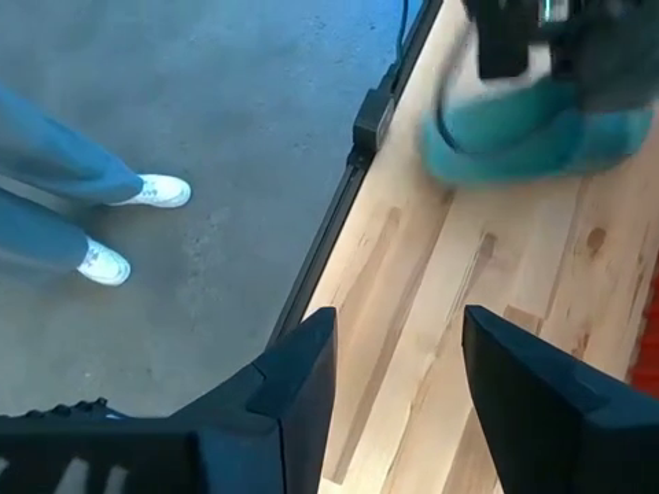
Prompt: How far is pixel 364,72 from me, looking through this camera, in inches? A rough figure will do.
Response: Around 58 inches.

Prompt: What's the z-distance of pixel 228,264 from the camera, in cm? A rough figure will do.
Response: It's roughly 135 centimetres from the lens.

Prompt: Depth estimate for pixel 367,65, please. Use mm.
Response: Maybe 1479 millimetres.

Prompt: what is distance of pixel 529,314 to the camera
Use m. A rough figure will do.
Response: 0.43 metres or so.

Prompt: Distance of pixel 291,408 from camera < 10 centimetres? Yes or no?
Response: yes

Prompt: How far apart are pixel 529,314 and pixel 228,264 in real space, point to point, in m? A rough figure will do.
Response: Somewhere around 1.05 metres.

